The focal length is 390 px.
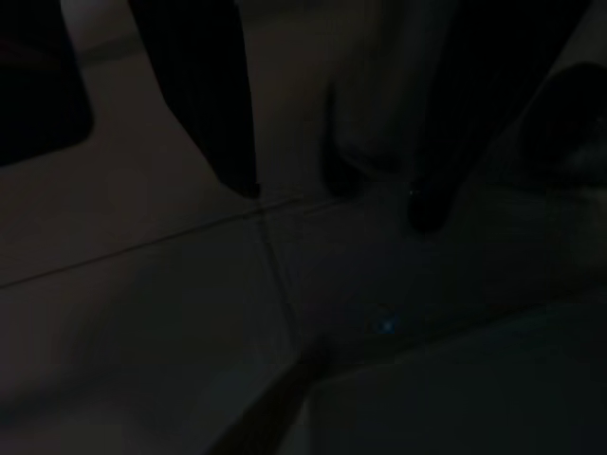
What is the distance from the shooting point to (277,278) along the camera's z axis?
2.303ft
